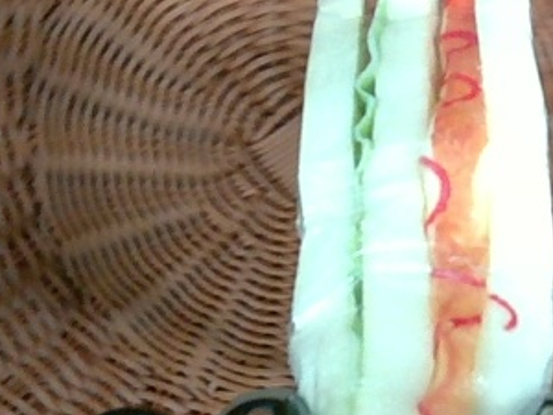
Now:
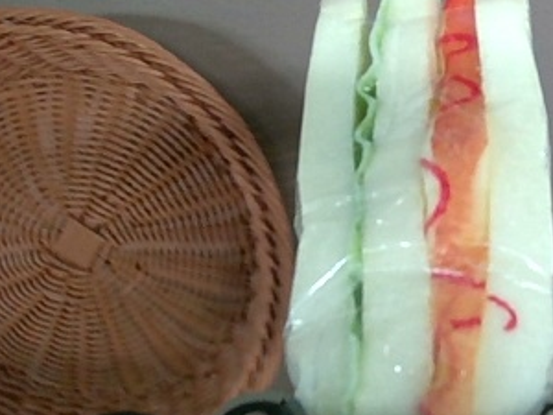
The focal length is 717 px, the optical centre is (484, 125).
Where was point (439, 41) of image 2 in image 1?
moved
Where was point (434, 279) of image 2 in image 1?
moved
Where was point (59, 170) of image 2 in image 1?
hidden
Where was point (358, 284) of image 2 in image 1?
moved
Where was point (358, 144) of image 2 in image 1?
moved
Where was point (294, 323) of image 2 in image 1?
moved
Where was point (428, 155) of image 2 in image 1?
moved
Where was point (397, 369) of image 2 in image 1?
moved
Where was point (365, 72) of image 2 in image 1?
moved
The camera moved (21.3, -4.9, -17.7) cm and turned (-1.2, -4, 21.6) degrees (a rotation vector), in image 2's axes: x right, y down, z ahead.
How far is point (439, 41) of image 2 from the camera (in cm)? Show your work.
Match in image 1: it moved, so can't triangulate
Depth ≈ 16.0 cm
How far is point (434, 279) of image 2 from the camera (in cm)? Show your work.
Match in image 1: it moved, so can't triangulate
Depth ≈ 12.4 cm
